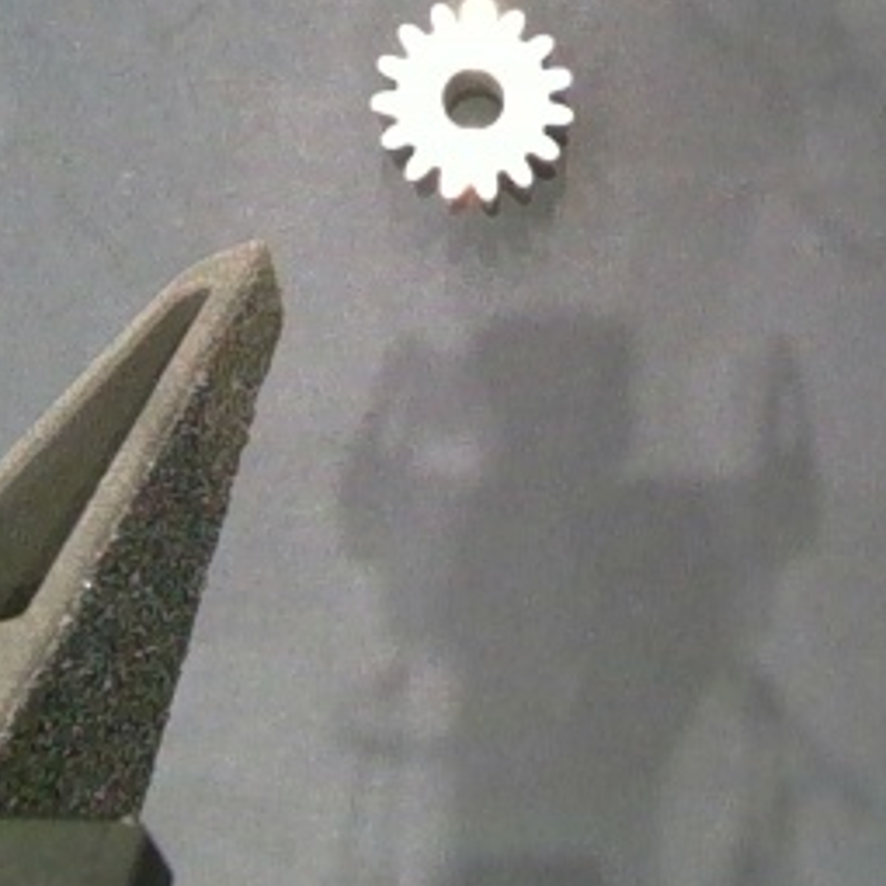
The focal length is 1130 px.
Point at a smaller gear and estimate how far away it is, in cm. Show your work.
Pixel: (467, 64)
Edge pixels: (427, 31), (529, 185)
Size in the image = sqrt((529 - 427)^2 + (185 - 31)^2) = 185 px
True size: about 4.6 cm
Depth = focal length * true size / size in the image = 1130 * 4.6 / 185 = 28.1 cm
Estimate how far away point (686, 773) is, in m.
0.32
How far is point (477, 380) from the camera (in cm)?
31.4
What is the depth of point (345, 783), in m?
0.31
